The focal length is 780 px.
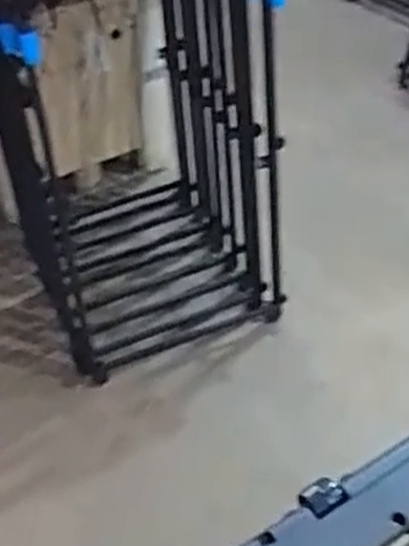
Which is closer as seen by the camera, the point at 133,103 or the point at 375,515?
the point at 375,515

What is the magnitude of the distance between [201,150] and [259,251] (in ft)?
1.022

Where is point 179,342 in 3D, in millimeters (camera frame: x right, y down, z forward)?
(-59, 164, 1868)

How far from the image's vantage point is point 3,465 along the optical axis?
1743mm

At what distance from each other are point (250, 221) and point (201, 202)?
0.890 feet

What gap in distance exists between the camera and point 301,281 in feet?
6.368

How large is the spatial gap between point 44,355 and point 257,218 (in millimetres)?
603

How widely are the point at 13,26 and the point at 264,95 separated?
55.0cm

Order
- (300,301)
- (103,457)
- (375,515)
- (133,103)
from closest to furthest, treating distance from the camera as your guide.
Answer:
(375,515) < (103,457) < (300,301) < (133,103)

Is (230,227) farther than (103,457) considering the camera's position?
Yes

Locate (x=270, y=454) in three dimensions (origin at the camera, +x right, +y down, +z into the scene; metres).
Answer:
(0.138, 0.379, 1.681)

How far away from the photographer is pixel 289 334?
1863 millimetres

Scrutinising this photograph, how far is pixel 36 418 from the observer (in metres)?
1.801

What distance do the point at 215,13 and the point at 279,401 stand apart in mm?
864

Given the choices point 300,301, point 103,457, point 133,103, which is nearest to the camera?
point 103,457

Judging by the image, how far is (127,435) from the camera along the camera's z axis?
173.9cm

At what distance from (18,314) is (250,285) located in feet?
1.905

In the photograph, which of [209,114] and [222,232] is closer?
[209,114]

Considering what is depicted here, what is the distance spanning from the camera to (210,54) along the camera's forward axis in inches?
68.47

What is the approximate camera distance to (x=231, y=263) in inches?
77.40

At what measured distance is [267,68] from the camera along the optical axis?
156.6 cm

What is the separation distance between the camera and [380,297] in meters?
1.912

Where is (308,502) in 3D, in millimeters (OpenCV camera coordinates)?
(60, 132, 464)
